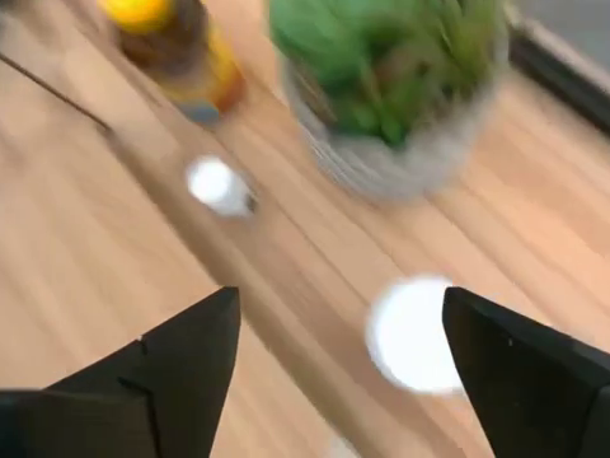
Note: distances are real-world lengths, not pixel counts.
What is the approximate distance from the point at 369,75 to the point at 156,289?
226 mm

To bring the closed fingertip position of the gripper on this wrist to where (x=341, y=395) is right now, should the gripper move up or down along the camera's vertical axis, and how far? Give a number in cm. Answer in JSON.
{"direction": "down", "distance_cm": 11.3}

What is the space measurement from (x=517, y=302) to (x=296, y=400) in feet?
0.604

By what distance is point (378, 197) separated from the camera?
0.337m

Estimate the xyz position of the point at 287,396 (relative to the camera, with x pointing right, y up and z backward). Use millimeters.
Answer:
(-12, -118, -289)

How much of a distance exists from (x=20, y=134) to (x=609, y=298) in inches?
22.46

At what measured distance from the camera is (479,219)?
332 millimetres

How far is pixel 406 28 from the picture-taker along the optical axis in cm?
20.2

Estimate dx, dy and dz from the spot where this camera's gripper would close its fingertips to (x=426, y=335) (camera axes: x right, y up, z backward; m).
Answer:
(0.047, -0.032, -0.089)

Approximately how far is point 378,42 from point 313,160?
0.166 metres

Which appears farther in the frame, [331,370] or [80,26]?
[80,26]

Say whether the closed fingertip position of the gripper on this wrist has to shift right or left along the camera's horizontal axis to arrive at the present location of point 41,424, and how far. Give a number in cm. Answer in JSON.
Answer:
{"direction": "left", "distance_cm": 3.6}

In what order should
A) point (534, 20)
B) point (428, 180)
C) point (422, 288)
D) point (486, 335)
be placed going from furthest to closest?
point (534, 20), point (428, 180), point (422, 288), point (486, 335)

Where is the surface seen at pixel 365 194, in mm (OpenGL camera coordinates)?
(50, 29, -340)

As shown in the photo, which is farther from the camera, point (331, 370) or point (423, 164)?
point (331, 370)

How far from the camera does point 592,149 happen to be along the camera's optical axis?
32.5 cm

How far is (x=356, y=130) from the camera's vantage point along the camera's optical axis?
228 millimetres

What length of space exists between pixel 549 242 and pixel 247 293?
0.817 ft

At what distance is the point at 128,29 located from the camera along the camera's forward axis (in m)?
0.283

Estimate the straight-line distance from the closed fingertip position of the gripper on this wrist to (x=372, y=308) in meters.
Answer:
0.234

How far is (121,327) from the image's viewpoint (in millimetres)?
325

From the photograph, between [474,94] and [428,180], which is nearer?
[474,94]

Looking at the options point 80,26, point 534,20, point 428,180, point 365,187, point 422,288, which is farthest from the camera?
point 80,26

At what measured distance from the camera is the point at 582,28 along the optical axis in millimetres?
338

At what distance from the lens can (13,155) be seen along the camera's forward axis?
435 millimetres

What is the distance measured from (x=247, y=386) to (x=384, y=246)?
154 mm

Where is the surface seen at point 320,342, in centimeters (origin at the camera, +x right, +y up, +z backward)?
(1.3, -9.4, -33.7)
